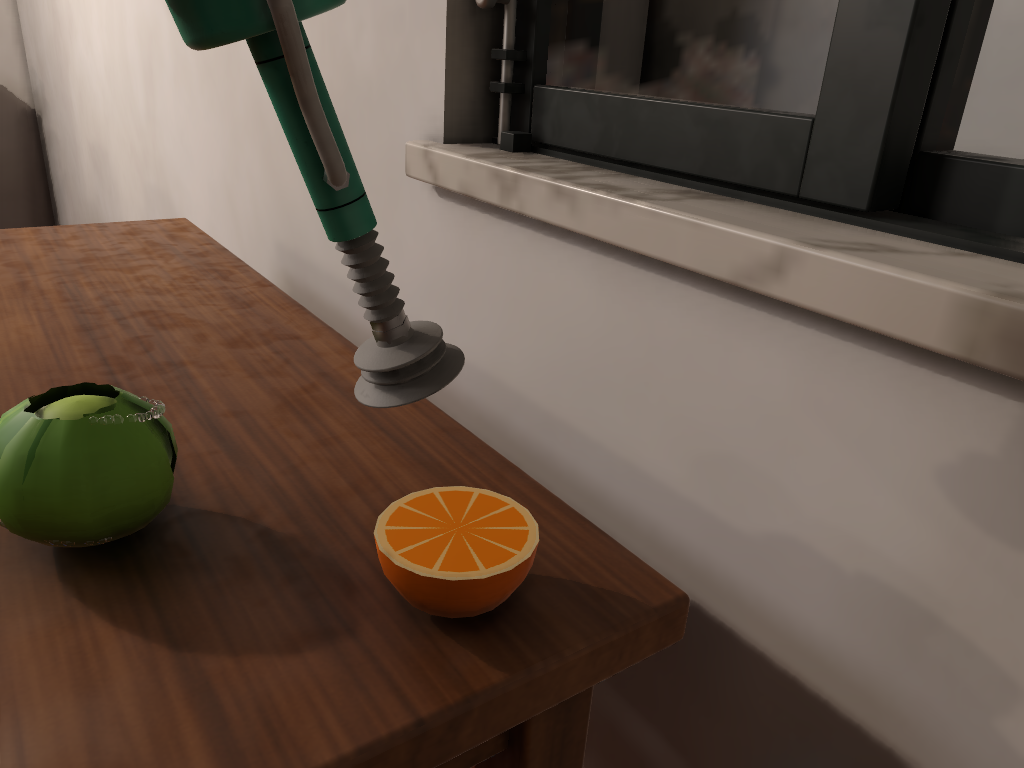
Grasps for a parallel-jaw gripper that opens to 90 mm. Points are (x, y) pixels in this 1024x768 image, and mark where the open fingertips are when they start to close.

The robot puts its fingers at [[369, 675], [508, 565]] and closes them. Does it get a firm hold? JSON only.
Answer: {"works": false, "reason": "finger_hits_object"}

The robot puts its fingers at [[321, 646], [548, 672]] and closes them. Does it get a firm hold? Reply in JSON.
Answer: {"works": false, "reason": "slips"}

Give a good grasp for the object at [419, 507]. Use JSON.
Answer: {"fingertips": [[354, 576], [555, 581]]}

